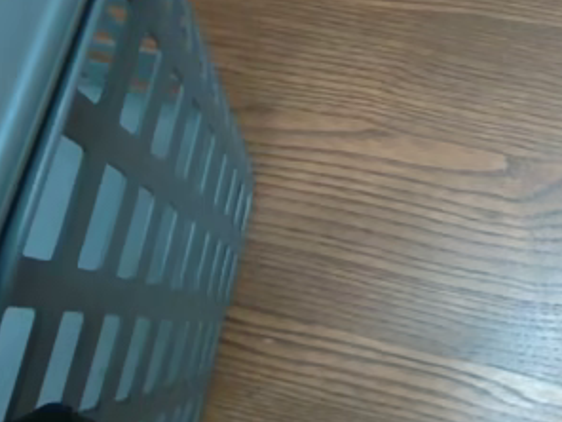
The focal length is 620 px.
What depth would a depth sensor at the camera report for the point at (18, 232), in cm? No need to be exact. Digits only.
9
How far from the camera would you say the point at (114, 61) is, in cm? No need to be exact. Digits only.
15
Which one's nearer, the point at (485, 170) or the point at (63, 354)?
point at (63, 354)
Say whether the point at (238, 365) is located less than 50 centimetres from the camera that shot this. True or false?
True
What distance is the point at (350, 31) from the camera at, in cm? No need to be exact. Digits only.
39
